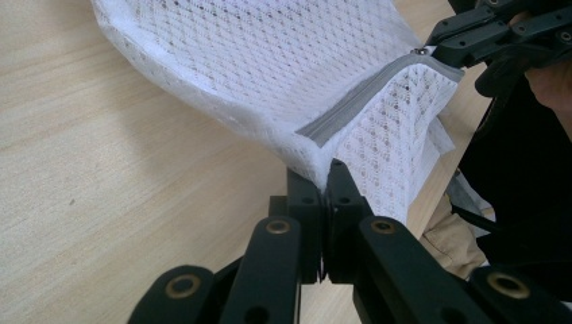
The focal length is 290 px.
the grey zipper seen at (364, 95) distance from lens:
0.137 meters
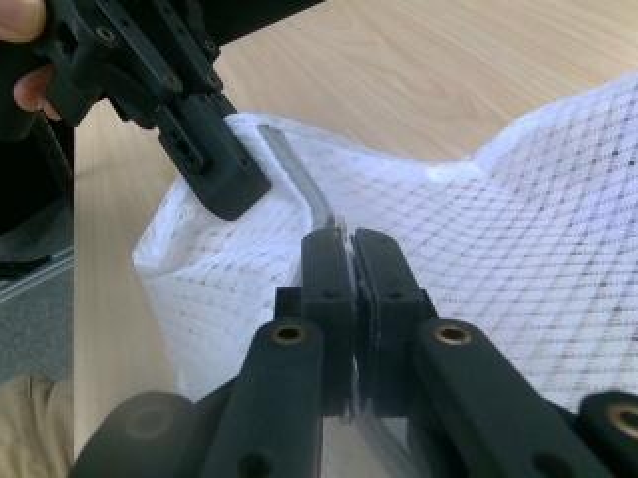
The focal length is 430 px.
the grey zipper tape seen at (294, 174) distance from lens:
0.138 meters
